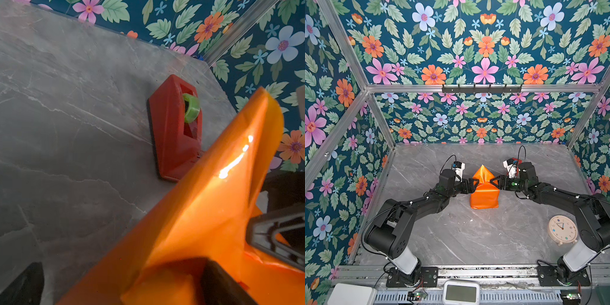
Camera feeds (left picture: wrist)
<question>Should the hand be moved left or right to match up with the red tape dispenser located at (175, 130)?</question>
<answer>Right</answer>
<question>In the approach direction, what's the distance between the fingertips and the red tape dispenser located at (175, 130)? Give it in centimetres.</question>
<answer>21.8 cm</answer>
